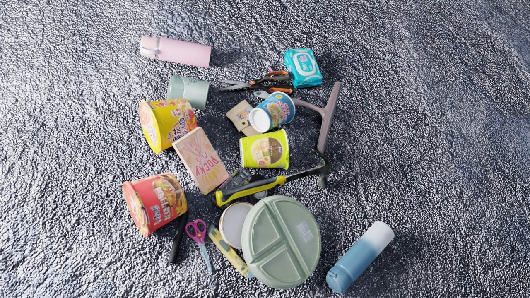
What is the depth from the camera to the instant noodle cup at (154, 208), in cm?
89.7
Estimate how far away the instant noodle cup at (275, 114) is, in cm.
105.7
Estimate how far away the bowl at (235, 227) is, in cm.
93.8
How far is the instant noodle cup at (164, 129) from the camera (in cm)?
98.2
